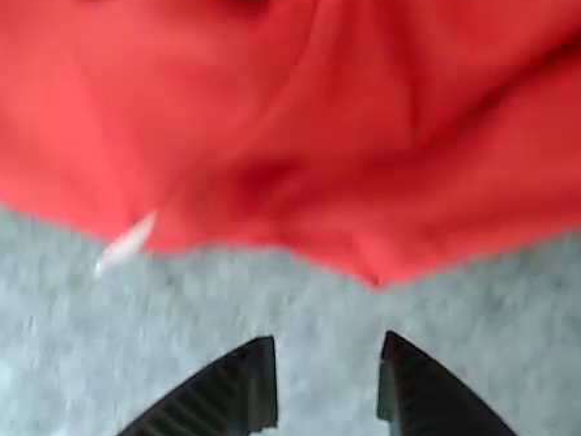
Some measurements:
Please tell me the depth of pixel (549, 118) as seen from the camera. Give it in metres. 0.151
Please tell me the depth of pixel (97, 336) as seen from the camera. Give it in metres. 0.184
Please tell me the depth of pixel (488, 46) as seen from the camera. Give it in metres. 0.148
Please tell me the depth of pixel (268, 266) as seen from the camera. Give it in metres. 0.174
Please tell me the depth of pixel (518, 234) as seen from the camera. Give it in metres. 0.161
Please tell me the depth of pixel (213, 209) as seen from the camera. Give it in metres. 0.162
